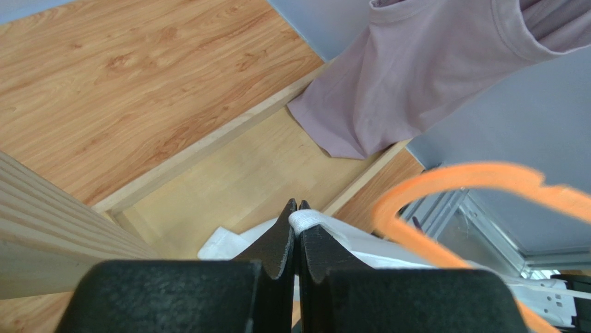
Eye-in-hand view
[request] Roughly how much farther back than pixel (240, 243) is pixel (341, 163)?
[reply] 12.7 centimeters
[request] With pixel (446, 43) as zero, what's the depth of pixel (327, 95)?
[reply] 20.8 centimeters
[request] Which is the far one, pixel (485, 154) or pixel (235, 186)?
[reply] pixel (485, 154)
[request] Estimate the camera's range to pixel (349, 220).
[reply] 57.8 centimeters
